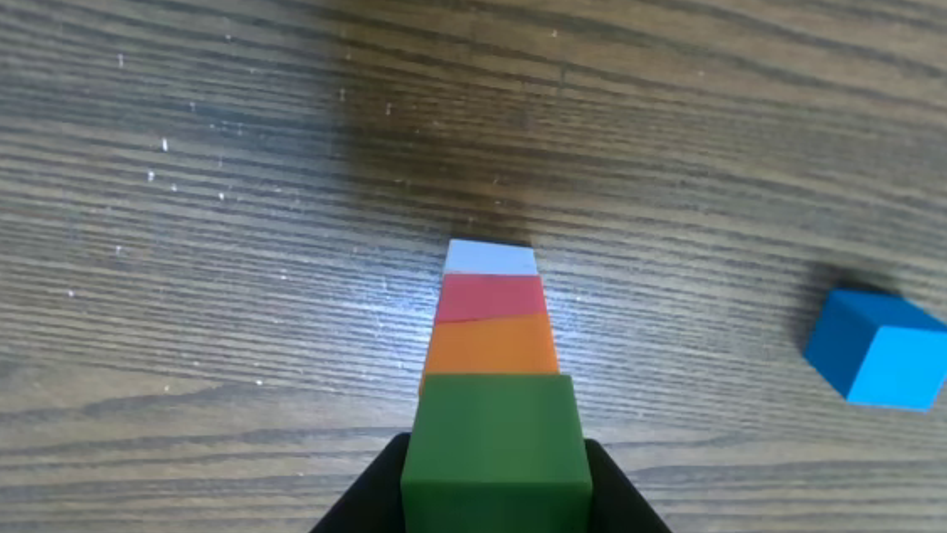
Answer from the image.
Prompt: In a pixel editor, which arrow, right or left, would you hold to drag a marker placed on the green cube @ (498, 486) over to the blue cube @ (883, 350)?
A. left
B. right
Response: B

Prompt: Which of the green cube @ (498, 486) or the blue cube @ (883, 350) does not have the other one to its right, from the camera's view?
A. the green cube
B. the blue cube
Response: B

